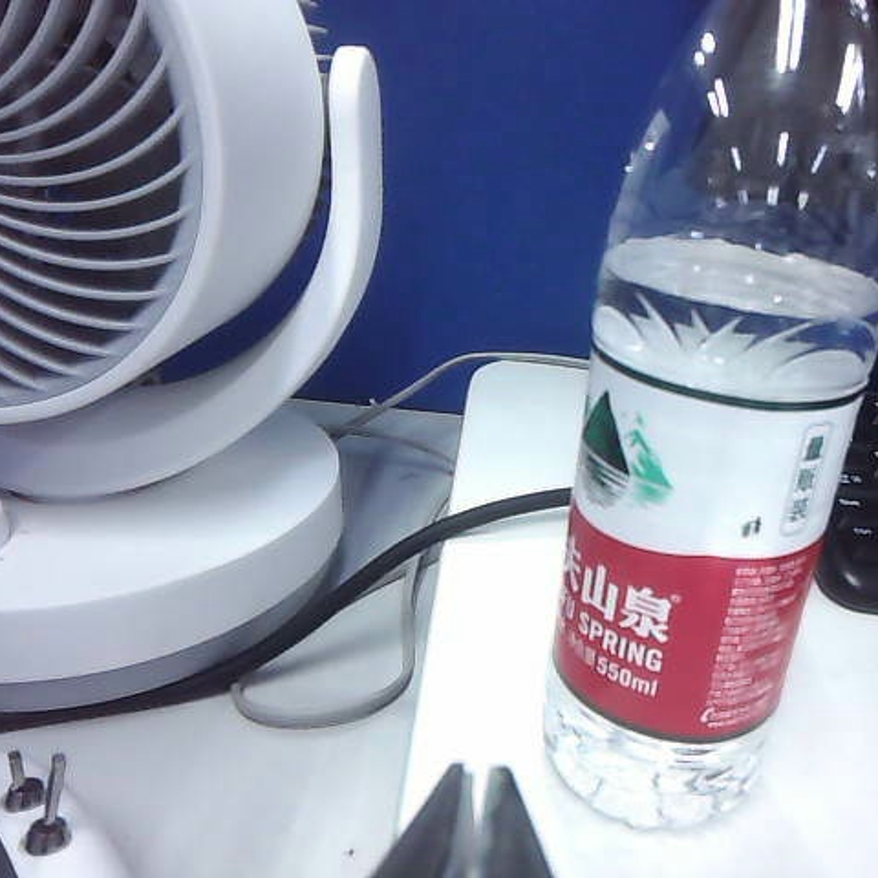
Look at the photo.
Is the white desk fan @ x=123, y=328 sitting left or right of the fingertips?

left

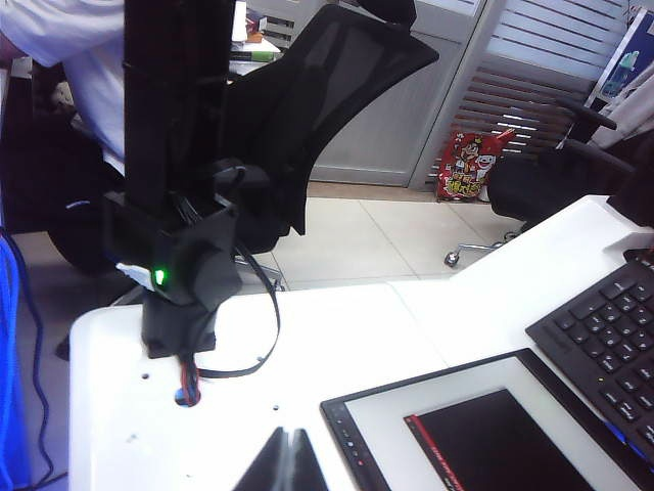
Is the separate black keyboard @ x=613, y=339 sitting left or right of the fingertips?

right

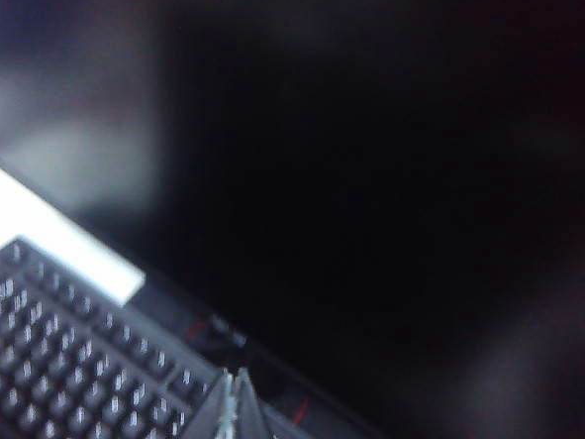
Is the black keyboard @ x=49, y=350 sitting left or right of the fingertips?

left

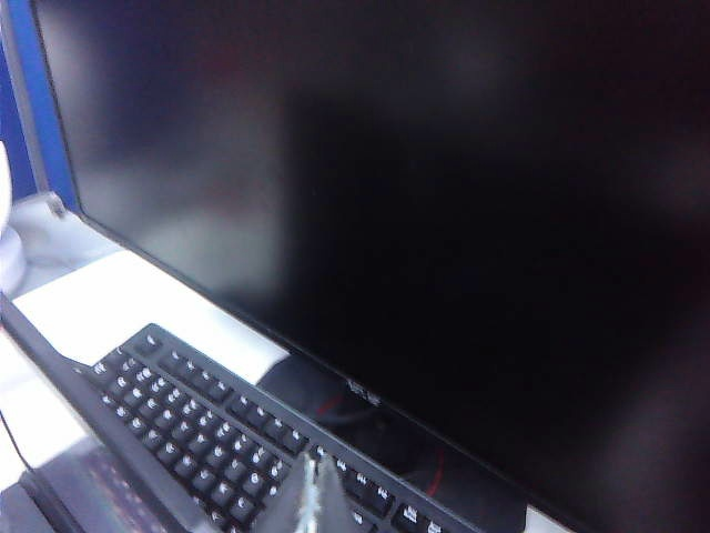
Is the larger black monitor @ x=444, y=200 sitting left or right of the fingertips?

right

